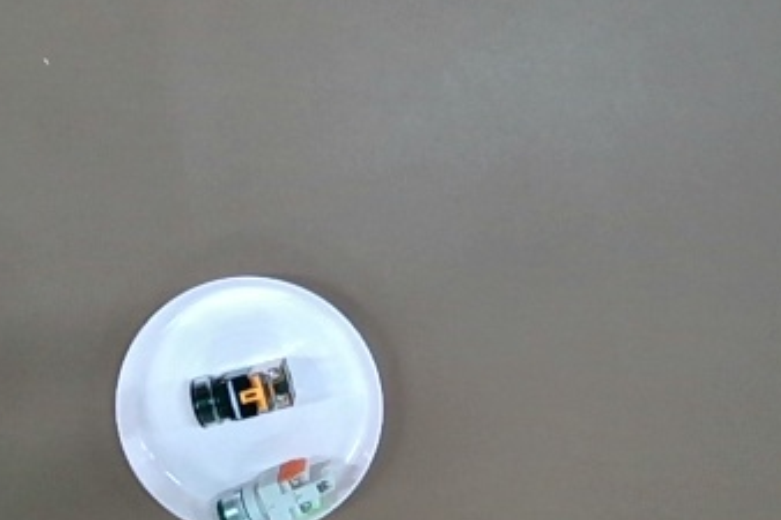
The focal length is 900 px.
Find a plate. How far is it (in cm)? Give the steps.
Location: (222, 327)
Edges: (116, 407), (382, 407)
Apparent size = 382 − 116 = 266 px
Real size ≈ 18.5 cm
Distance = focal length × real size / apparent size = 900 × 18.5 / 266 = 62.6 cm
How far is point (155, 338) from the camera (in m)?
0.619
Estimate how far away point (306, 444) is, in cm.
63.2
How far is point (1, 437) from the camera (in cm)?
63.6
